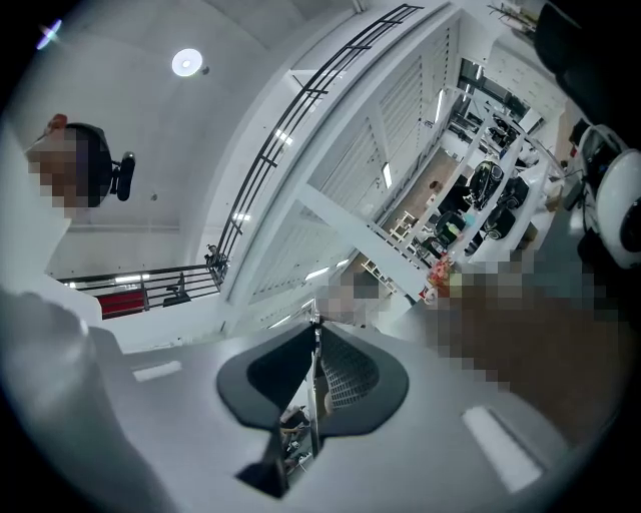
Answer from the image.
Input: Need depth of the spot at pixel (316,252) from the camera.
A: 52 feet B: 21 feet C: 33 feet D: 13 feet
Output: D
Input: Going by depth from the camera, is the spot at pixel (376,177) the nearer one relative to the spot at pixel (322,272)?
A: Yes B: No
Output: A
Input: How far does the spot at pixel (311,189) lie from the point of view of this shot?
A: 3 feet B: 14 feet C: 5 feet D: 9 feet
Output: C
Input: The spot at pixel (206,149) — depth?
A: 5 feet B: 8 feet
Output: B
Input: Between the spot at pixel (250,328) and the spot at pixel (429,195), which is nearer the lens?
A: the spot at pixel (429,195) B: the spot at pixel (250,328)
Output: B
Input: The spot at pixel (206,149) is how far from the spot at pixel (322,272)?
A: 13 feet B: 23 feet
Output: A
